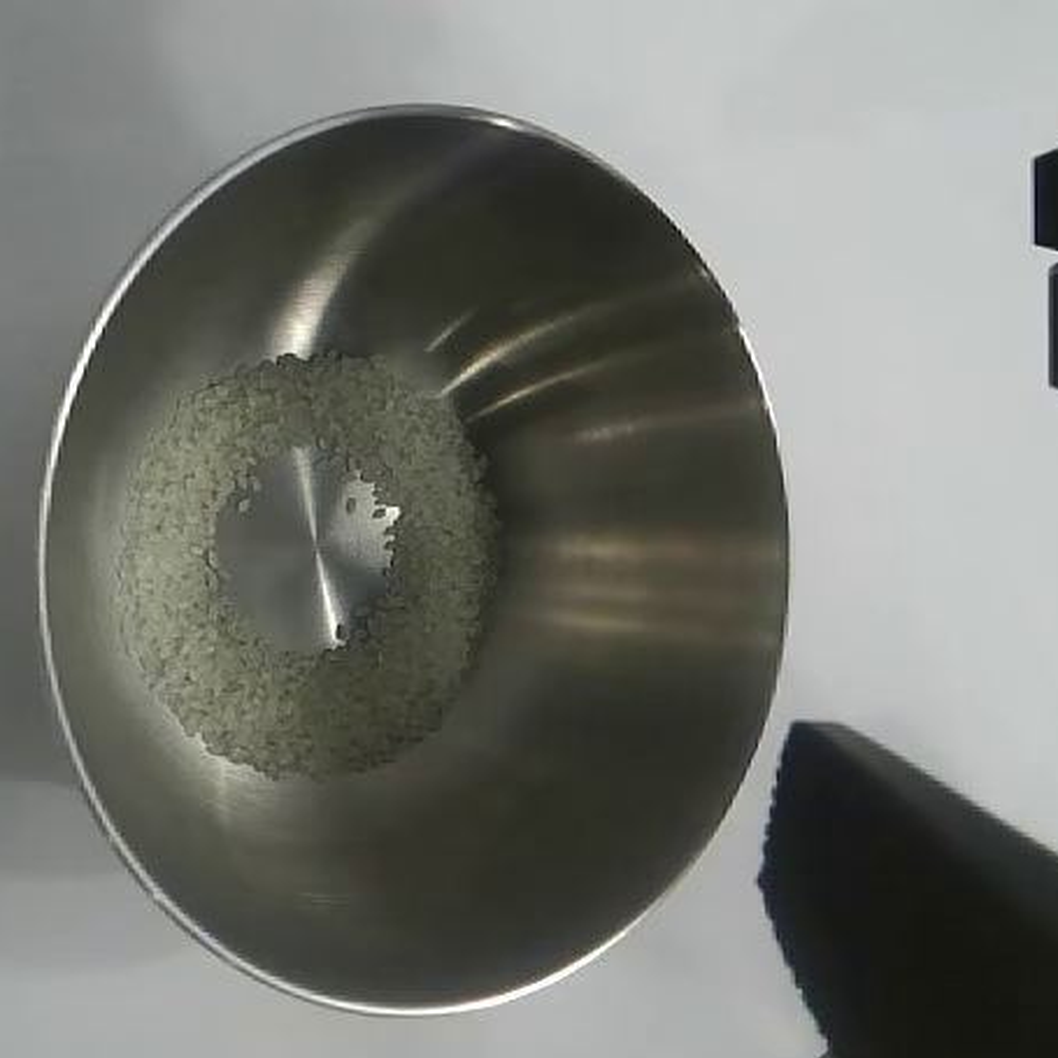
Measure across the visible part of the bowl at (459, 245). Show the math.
Actual size ≈ 20.7 cm
Edges: (413, 108), (413, 1012)
Size in pixels = 1012 - 108 = 904 px
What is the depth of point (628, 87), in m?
0.437
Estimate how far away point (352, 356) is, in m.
0.378
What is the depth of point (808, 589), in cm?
46.8
